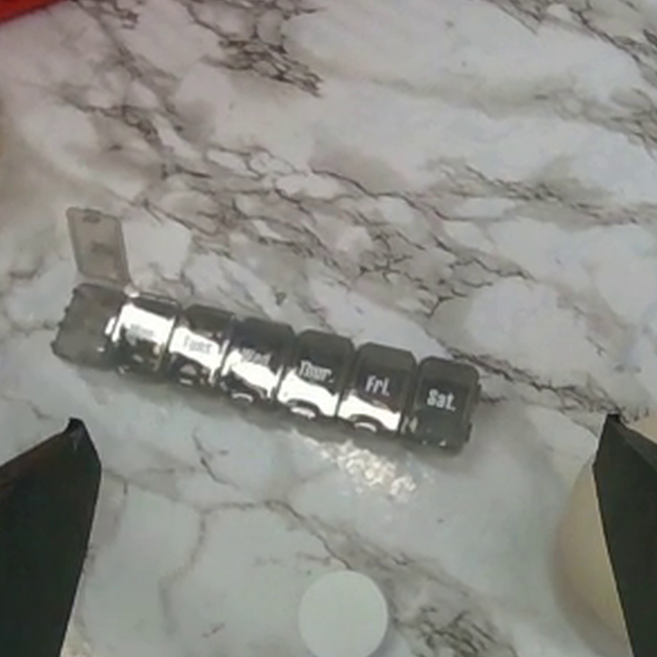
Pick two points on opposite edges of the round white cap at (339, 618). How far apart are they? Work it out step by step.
Actual size ≈ 3.8 cm
Edges: (300, 618), (388, 618)
Size in pixels = 388 - 300 = 88 px
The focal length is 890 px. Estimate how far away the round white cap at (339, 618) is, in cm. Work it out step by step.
Depth = focal length * actual size / size in pixels = 890 * 3.8 / 88 = 38.4 cm
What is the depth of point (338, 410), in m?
0.39
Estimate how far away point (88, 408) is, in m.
0.43
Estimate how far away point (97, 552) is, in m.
0.40
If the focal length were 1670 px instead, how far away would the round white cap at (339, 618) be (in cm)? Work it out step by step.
Depth = focal length * actual size / size in pixels = 1670 * 3.8 / 88 = 72.1 cm
